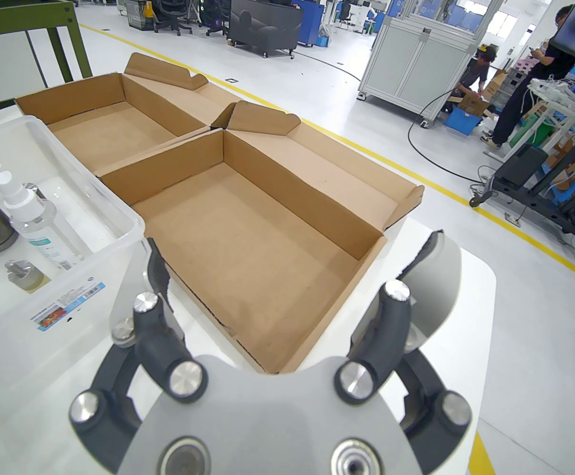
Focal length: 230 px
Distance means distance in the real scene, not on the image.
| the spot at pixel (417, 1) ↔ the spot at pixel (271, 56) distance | 2.09 metres |
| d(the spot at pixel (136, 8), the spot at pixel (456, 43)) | 4.31 metres |
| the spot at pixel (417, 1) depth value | 2.01 metres |
